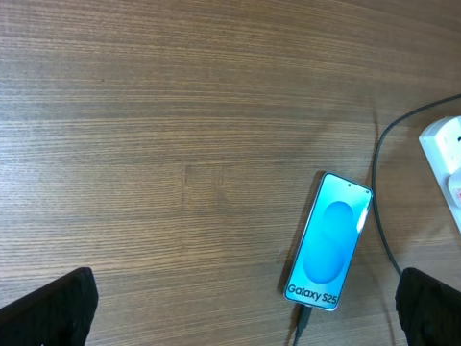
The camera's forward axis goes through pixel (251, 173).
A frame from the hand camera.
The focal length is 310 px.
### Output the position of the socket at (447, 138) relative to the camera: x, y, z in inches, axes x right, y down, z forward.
(9.4, -1.7, 14.8)

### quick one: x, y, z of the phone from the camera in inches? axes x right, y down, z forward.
(4.1, 1.2, 13.8)

